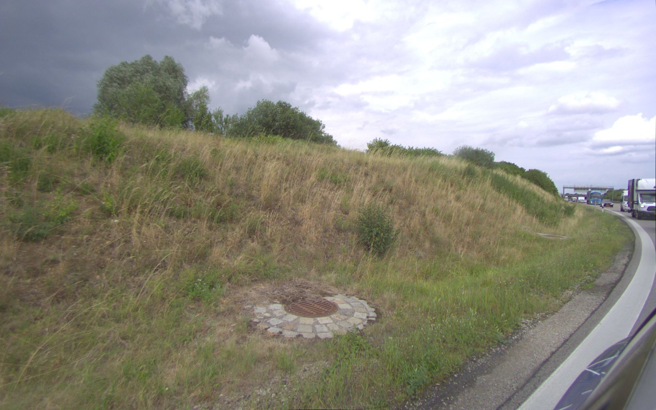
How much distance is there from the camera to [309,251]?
6.96 metres

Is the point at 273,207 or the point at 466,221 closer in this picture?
the point at 273,207

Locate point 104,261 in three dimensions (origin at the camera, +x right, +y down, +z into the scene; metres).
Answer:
(-3.09, 0.81, 4.77)

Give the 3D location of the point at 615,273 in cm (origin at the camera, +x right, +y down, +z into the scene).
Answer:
(634, 152, 737)

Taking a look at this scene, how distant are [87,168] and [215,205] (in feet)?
7.60

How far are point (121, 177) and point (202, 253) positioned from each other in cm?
232

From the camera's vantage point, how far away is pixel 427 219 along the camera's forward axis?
11053 millimetres

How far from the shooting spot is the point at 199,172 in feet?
25.1

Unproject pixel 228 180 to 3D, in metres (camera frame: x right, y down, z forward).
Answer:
(-2.20, -0.45, 7.86)

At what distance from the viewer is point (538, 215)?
2115 cm

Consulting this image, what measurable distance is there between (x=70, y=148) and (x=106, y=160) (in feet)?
1.98

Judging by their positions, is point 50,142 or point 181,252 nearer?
point 181,252

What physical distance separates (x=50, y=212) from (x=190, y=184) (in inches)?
97.6

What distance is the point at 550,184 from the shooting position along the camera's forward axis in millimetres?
69275

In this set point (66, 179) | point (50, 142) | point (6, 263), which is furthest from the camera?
point (50, 142)

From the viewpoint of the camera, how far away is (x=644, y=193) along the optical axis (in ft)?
87.3

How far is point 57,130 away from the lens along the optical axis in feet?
22.1

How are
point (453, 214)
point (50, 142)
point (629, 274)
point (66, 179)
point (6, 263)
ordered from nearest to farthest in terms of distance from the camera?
point (6, 263) < point (66, 179) < point (50, 142) < point (629, 274) < point (453, 214)

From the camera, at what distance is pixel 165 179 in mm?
7037

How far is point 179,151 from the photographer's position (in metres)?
8.20

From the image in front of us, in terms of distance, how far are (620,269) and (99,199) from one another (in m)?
11.0

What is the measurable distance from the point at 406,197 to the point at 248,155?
5948 mm

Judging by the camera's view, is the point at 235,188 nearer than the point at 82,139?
No
